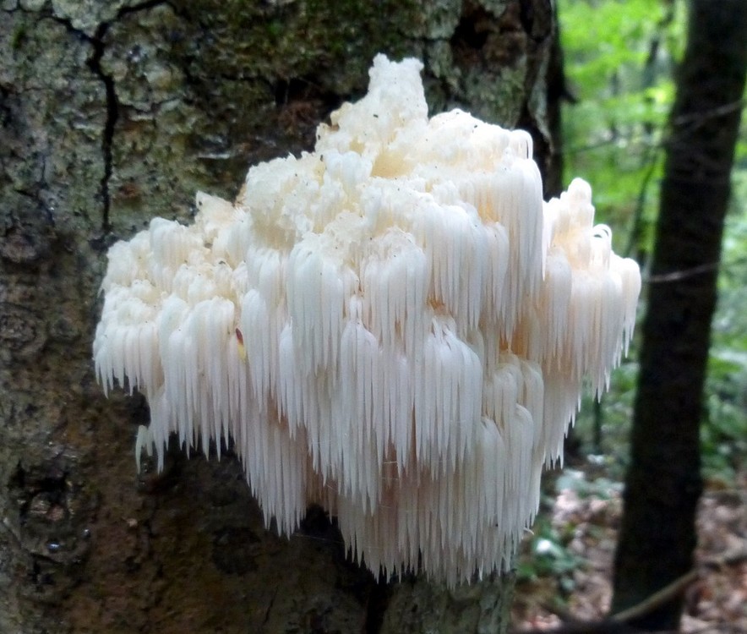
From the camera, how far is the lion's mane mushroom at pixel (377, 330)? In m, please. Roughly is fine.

0.43 m

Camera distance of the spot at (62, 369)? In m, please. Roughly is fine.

0.50 m

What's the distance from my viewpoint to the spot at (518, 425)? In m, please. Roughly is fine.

0.47 m

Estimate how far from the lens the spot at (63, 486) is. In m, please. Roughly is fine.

0.50 m

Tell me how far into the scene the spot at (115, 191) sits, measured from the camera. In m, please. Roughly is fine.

0.50 m

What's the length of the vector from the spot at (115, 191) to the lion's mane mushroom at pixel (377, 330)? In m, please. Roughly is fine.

0.16 m

